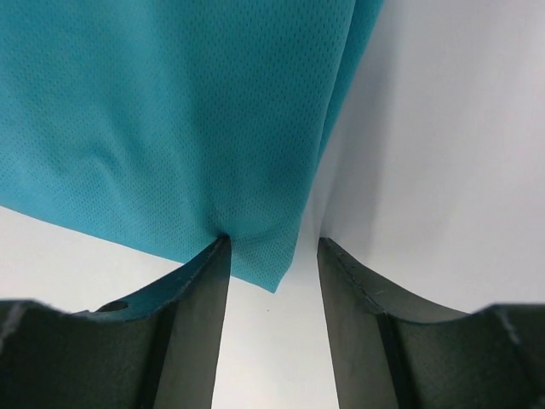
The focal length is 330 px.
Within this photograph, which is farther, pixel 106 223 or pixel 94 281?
pixel 94 281

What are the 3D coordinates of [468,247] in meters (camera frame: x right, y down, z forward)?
(0.080, 0.017, 0.138)

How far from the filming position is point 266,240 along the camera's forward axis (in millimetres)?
140

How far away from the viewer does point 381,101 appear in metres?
0.117

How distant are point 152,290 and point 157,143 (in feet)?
0.196

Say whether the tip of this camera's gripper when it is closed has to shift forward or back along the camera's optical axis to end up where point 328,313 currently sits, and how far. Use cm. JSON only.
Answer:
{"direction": "back", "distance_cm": 2.6}

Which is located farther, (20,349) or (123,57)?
(123,57)

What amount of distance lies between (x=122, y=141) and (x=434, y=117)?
0.380 ft

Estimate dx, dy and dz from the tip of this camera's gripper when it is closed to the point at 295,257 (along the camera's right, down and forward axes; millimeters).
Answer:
(10, 8, 12)

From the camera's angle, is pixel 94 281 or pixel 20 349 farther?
pixel 94 281

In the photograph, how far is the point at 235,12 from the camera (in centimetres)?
9.6

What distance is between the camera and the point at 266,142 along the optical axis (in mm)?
117

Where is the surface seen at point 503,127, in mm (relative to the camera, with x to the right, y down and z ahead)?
(78, -27, 112)

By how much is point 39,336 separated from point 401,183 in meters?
0.123

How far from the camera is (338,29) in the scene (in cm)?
9.4

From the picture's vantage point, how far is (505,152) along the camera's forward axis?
0.116 metres

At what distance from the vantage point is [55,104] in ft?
0.406

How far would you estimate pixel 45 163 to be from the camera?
0.137m

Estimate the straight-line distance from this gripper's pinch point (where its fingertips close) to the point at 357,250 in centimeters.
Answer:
3.8

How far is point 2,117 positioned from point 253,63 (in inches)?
4.05

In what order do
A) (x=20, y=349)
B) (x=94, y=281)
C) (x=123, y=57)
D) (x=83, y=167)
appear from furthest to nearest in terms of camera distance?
(x=94, y=281)
(x=83, y=167)
(x=123, y=57)
(x=20, y=349)

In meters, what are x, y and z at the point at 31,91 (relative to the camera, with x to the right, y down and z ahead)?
(-0.091, -0.043, 0.122)

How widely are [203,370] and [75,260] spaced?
5.76 inches

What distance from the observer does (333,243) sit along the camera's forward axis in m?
0.134

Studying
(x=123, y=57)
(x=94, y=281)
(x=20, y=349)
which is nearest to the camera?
(x=20, y=349)

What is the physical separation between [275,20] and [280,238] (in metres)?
0.079

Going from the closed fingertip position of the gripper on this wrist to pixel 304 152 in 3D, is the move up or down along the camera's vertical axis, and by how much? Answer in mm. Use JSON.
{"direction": "up", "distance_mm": 36}
